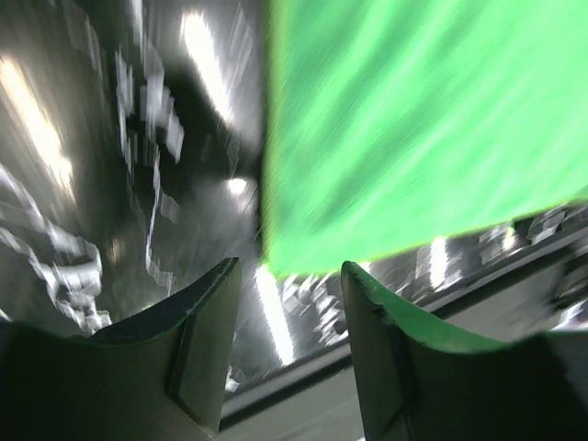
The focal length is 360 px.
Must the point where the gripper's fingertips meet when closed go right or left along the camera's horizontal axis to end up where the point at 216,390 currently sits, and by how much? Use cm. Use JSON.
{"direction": "left", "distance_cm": 2.1}

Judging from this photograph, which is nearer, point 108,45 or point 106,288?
point 108,45

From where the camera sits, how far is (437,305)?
11.55 inches

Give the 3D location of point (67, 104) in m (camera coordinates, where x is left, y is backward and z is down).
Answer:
(0.083, -0.129, -0.044)

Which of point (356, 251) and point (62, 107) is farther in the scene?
point (356, 251)

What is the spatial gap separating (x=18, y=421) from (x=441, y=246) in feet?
0.863

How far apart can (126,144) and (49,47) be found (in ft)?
0.130

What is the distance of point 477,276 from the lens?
30.3cm

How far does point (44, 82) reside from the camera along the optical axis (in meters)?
0.124

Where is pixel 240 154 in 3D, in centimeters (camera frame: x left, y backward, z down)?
(2.5, -16.6, -3.2)

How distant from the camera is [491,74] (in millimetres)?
196

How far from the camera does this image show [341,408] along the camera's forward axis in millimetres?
313

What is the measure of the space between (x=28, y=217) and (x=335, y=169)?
13.7cm

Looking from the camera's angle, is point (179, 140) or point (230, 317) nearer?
point (230, 317)

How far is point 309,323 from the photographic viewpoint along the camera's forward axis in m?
0.244

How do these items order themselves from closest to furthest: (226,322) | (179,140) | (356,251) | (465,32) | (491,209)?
(226,322) → (179,140) → (465,32) → (356,251) → (491,209)

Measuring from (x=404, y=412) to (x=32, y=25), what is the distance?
15.4 cm

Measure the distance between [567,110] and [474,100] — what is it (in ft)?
0.288

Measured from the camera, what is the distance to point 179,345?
71 mm

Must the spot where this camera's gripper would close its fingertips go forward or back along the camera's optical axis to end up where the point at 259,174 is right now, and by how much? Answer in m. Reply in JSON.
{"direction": "forward", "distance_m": 0.025}

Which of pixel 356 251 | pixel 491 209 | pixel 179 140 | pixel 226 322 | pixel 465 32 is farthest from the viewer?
pixel 491 209

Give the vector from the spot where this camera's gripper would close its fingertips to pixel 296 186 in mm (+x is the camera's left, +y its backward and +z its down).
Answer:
(-2, -31, -38)

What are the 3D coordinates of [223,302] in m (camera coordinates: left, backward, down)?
(0.022, -0.111, 0.025)

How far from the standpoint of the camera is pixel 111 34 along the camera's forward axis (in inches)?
4.91

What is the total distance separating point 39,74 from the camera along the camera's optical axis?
0.122m

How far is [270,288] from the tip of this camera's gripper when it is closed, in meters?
0.069

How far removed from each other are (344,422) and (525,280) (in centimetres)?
21.7
